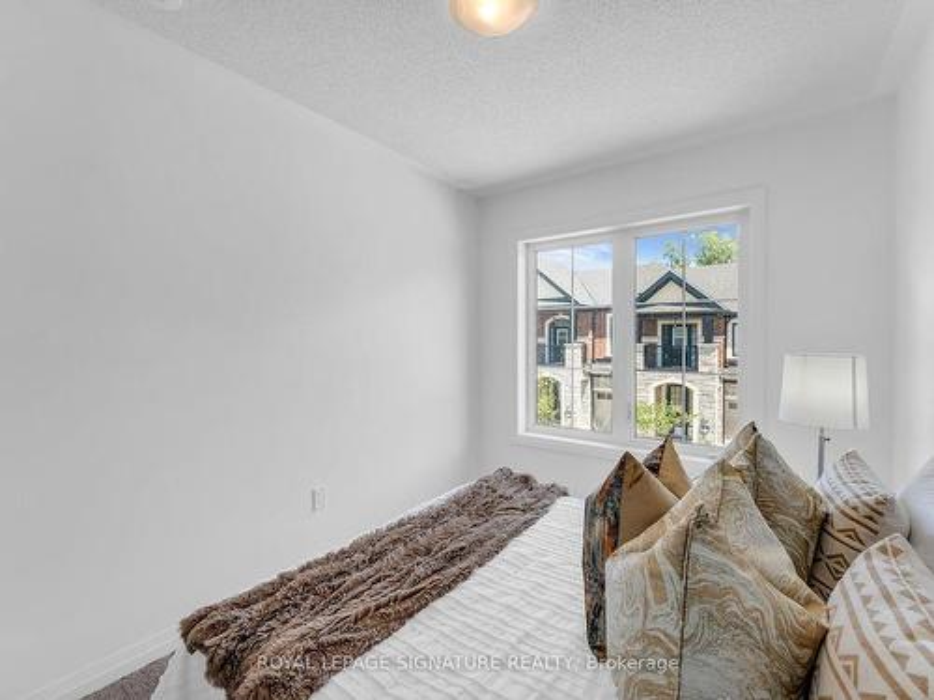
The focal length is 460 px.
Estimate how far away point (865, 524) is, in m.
0.971
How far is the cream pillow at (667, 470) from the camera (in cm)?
124.4
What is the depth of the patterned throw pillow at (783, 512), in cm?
105.2
